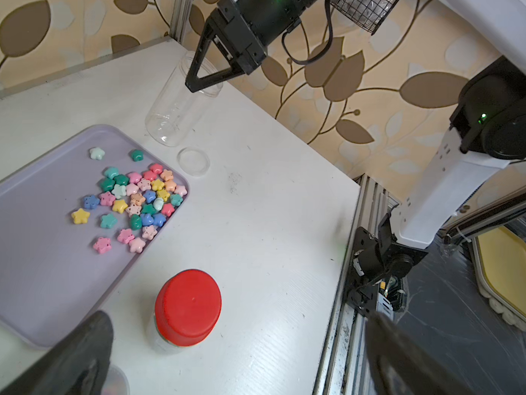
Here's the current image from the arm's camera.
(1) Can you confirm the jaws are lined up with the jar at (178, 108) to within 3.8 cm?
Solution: no
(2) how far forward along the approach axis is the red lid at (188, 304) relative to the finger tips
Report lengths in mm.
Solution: 122 mm
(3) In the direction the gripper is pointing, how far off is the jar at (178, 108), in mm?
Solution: 309 mm
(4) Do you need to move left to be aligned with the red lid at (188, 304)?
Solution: yes
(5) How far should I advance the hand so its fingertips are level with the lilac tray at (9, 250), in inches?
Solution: 8 in
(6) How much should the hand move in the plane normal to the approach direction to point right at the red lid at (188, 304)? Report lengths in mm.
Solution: left 53 mm, then down 141 mm
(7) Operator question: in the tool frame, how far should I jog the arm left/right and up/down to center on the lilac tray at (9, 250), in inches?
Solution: left 12 in, then down 6 in
